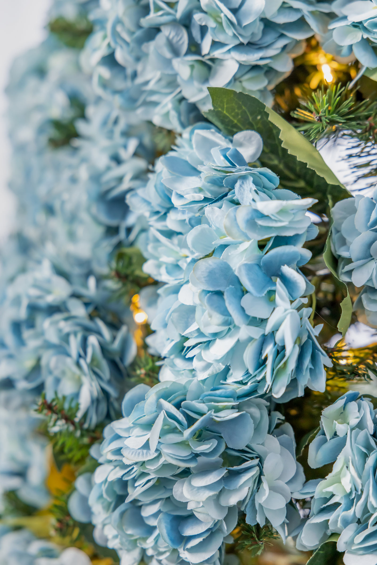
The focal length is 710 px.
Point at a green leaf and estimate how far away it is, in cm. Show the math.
Position in the image: (278, 146)
Edges: (210, 87), (342, 199)
Span in the image = √((342 − 210)² + (199 − 87)²) = 173 px
True span ≈ 11.0 cm
Distance = focal length × true span ÷ span in the image = 710 × 11.0 ÷ 173 = 45.1 cm
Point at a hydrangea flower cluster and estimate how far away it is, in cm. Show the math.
Position in the image: (229, 268)
Edges: (193, 128), (263, 392)
Span in the image = √((263 − 193)² + (392 − 128)²) = 273 px
True span ≈ 15.7 cm
Distance = focal length × true span ÷ span in the image = 710 × 15.7 ÷ 273 = 40.8 cm
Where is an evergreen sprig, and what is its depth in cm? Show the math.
Position in the image: (67, 430)
Edges: (43, 392), (85, 460)
Span in the image = √((85 − 43)² + (460 − 392)²) = 80 px
True span ≈ 6.1 cm
Distance = focal length × true span ÷ span in the image = 710 × 6.1 ÷ 80 = 54.1 cm
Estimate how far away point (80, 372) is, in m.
0.55
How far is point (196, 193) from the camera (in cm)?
42.9
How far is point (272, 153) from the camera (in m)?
0.46
